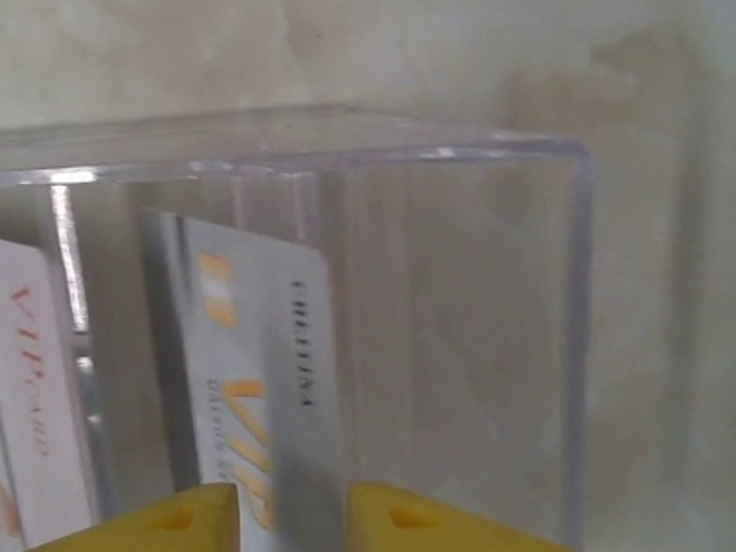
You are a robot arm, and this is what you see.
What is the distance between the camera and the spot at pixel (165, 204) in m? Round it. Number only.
0.14

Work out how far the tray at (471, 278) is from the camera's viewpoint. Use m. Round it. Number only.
0.16

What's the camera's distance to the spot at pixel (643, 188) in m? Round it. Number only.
0.16

